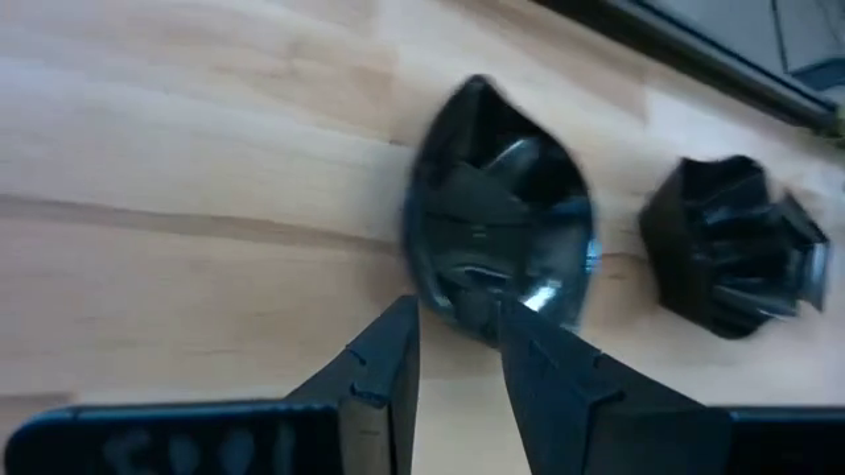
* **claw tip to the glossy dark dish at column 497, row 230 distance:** 57 millimetres
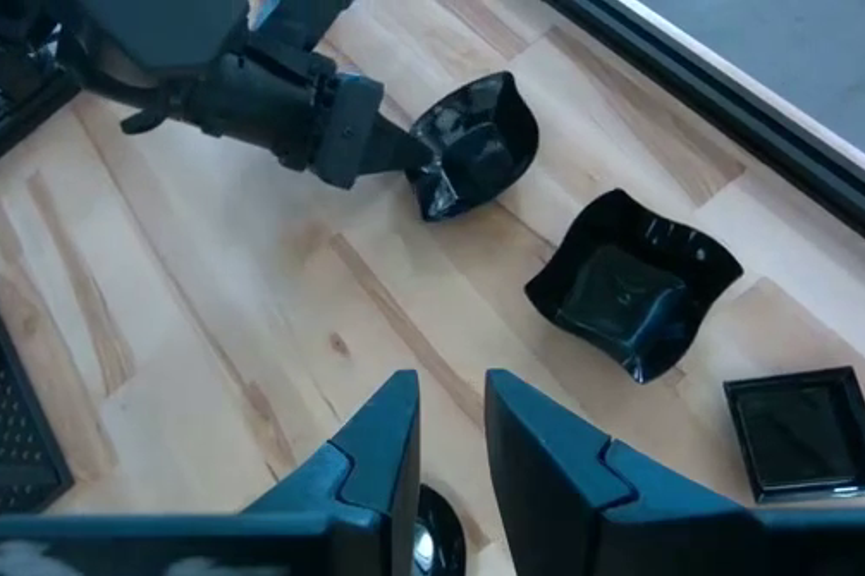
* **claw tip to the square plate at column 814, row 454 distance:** 266 millimetres
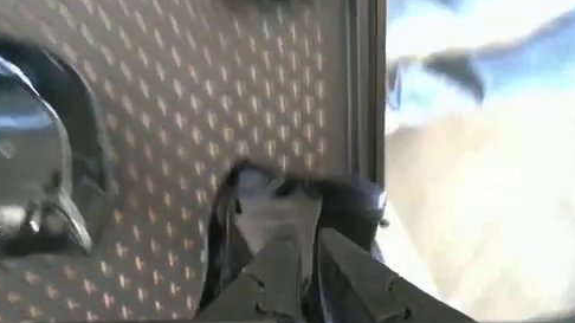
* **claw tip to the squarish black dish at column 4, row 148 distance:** 133 millimetres
